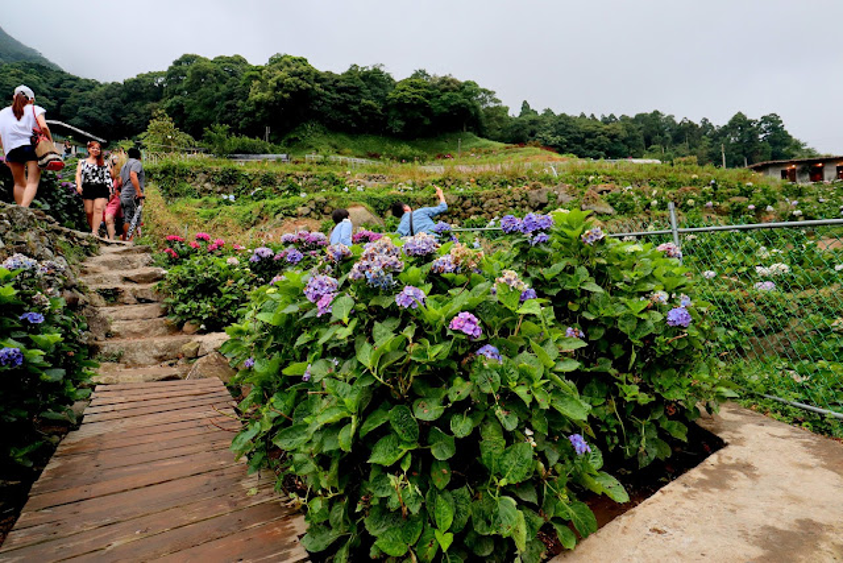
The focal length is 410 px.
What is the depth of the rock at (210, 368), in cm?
318.7
